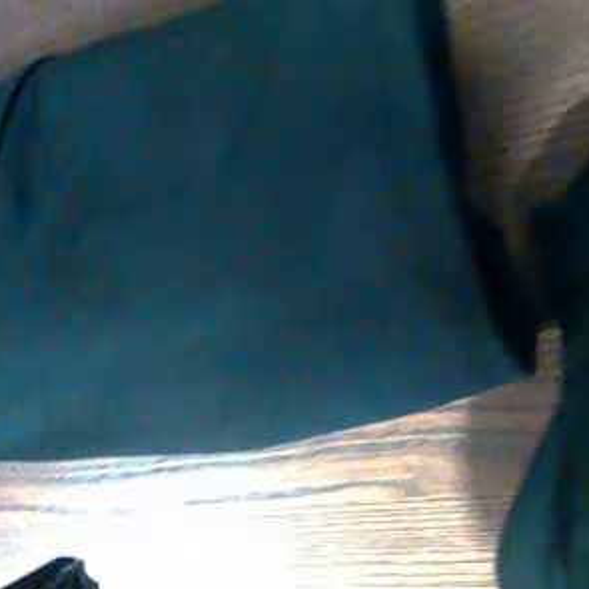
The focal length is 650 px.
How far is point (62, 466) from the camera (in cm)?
19.4
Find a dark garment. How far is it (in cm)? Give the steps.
Position in the image: (142, 258)
Edge pixels: (53, 57), (146, 452)
Size in the image = √((146 - 53)² + (452 - 57)²) = 406 px
True size ≈ 10.1 cm
Depth = focal length · true size / size in the image = 650 · 10.1 / 406 = 16.2 cm
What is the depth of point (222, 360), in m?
0.154
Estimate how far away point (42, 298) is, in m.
0.164
